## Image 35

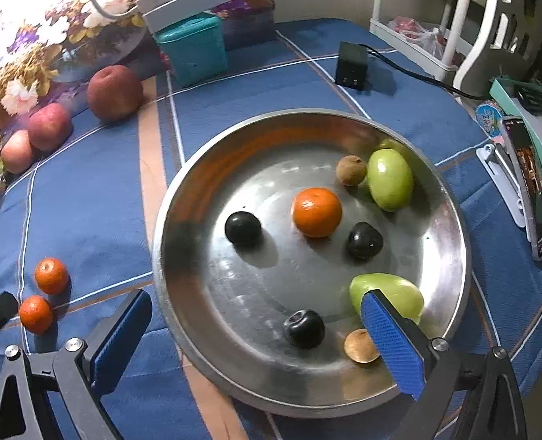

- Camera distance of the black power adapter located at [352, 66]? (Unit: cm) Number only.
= 24.7
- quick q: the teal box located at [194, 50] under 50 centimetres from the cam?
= yes
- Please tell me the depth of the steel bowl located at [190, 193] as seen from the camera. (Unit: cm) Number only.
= 18.7
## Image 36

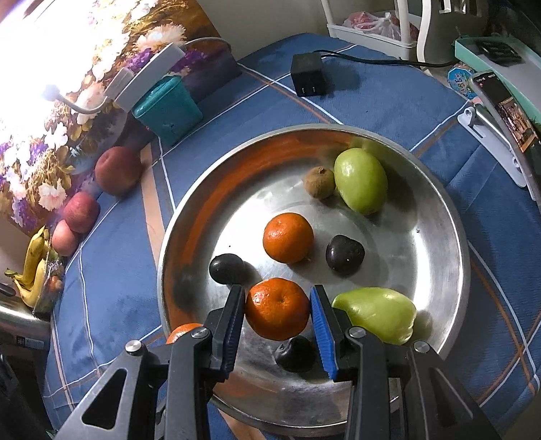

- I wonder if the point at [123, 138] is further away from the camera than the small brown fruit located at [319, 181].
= yes
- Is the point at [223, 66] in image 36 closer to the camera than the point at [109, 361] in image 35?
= no
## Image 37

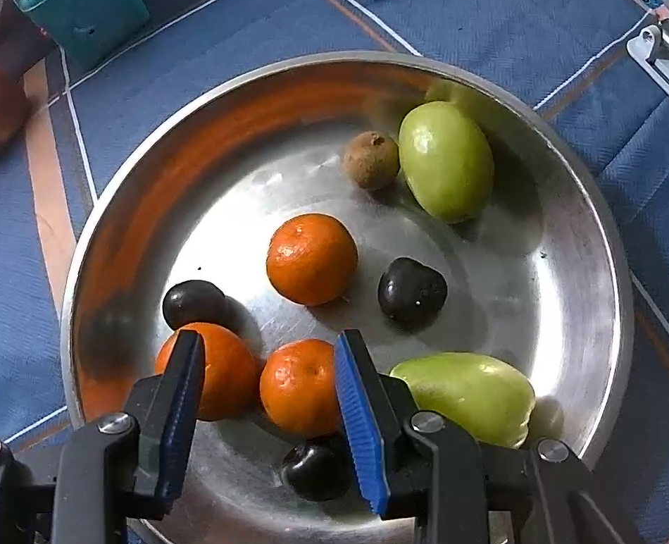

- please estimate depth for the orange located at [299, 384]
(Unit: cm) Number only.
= 14.5
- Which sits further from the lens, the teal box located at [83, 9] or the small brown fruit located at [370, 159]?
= teal box
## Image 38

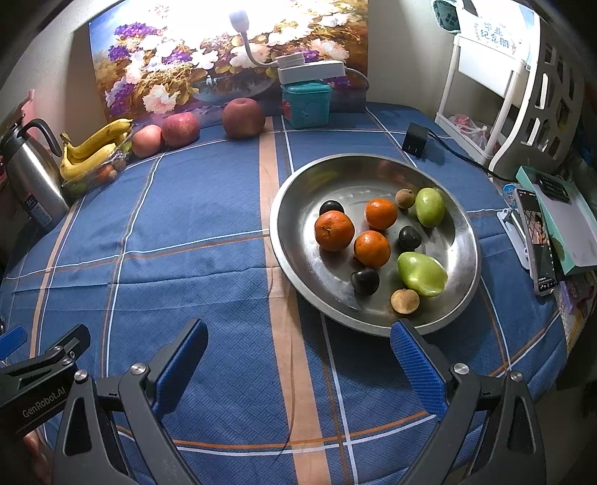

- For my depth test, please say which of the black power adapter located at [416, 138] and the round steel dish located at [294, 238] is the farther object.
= black power adapter
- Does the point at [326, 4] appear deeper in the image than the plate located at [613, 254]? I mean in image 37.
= yes
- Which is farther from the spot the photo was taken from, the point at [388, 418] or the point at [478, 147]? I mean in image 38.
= point at [478, 147]
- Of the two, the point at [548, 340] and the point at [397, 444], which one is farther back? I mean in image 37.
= point at [548, 340]
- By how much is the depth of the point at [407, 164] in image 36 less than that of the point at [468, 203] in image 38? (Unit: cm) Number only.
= 14.1
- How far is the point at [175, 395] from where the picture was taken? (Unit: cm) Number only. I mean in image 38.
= 6.7
